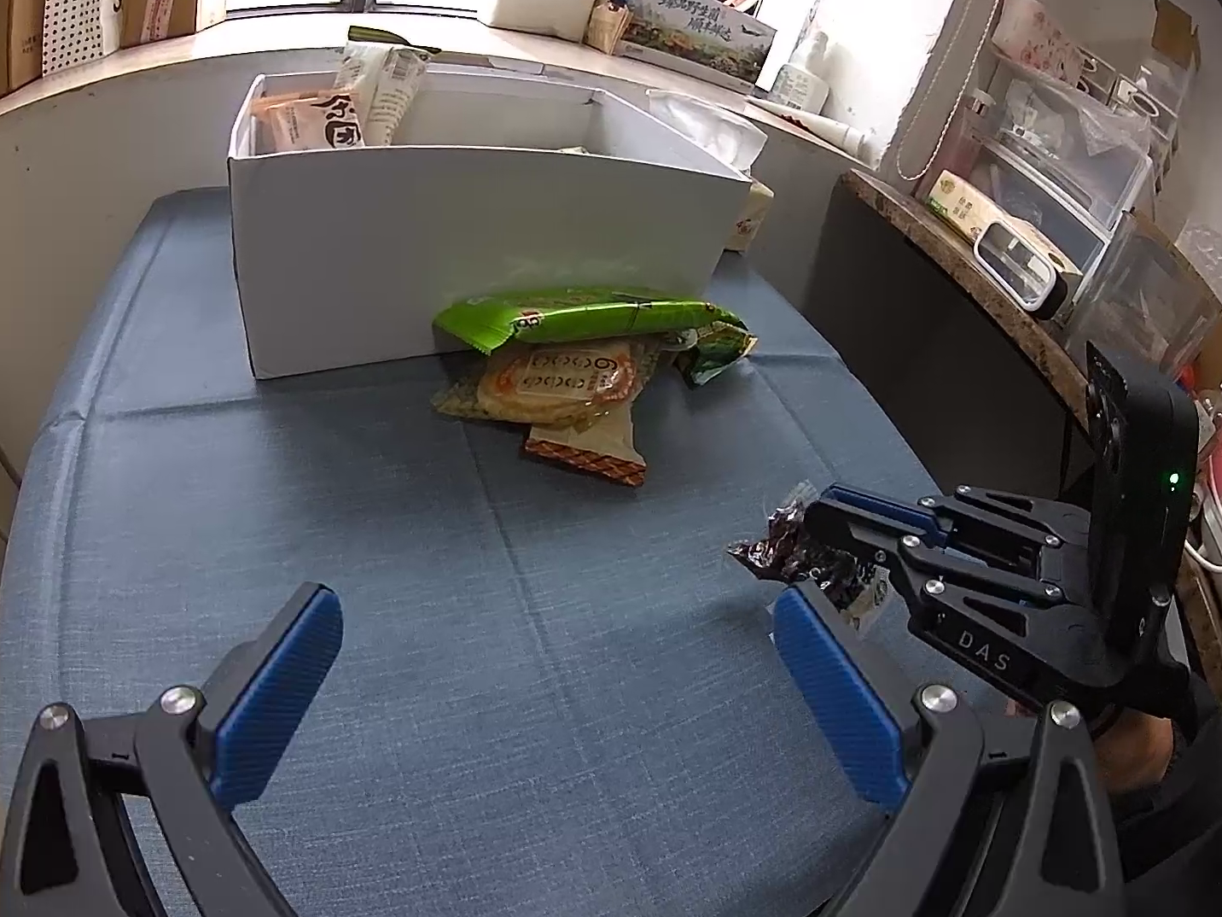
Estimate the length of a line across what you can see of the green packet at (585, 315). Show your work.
Physical size ≈ 13.7 cm
Opposite edges: (440, 328), (714, 304)
Size in pixels = sqrt((714 - 440)^2 + (328 - 304)^2) = 275 px
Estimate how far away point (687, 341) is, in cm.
29.9
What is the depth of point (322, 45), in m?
0.329
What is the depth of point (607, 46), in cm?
63.5
